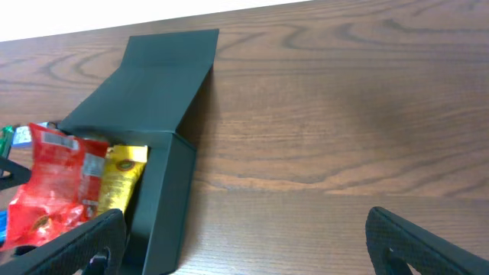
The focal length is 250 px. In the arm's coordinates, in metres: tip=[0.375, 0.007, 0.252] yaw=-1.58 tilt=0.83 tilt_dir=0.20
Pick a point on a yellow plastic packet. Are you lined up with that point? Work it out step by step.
Yellow plastic packet: at (126, 160)
Where the gripper would land, going straight down: (286, 232)
Gap right in the image ≈ -0.247 m
Gap up in the image ≈ 0.109 m
Image right, in the arm's axes = (cos(yaw), sin(yaw)) = (cos(-1.58), sin(-1.58)) = (-0.009, -1.000)
Image up, in the arm's axes = (-sin(yaw), cos(yaw)) = (1.000, -0.009)
Move = gap right × image right + gap up × image up = -0.247 × (-0.009, -1.000) + 0.109 × (1.000, -0.009) = (0.111, 0.246) m
New position = tip + move = (0.375, 0.007) + (0.111, 0.246) = (0.486, 0.253) m
Distance to move = √(0.111² + 0.246²) = 0.270 m
Lined up (within 0.02 m)? 0.270 ≥ 0.02, so no
